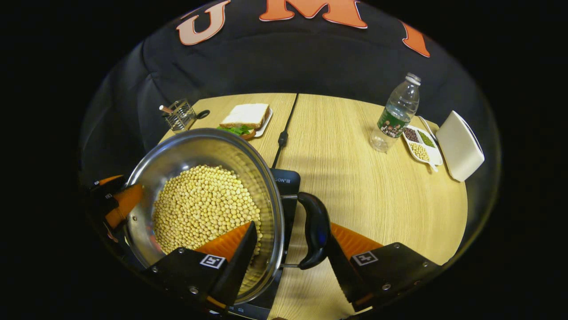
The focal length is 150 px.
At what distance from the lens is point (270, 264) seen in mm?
82

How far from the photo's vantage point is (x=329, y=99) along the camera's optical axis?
0.398 metres

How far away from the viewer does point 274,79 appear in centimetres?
43.7

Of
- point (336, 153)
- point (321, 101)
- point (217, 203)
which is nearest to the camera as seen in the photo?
point (217, 203)

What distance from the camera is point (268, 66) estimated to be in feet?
1.273

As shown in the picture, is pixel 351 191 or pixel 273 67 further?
pixel 273 67

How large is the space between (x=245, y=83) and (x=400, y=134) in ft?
1.709

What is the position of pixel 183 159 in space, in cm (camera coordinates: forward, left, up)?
(18.0, 15.6, 0.6)

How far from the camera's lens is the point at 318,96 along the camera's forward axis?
1.342ft

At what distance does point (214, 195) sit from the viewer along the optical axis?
167mm

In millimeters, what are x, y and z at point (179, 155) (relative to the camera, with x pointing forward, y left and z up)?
(173, 160, 14)

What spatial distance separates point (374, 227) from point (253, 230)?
7.38 inches

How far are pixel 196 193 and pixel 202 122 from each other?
0.285 metres

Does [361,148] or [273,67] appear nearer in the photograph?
[361,148]

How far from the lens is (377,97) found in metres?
0.438

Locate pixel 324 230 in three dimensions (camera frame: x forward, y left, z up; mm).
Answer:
(105, -33, -64)

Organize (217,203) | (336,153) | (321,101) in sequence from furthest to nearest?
(321,101), (336,153), (217,203)

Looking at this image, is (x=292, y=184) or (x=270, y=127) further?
(x=270, y=127)

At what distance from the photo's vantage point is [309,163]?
0.252 m

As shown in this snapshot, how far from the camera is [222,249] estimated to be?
8.2cm

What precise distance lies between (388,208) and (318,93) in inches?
19.91

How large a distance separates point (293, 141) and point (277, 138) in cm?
3.5

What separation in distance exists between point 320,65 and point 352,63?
118 millimetres
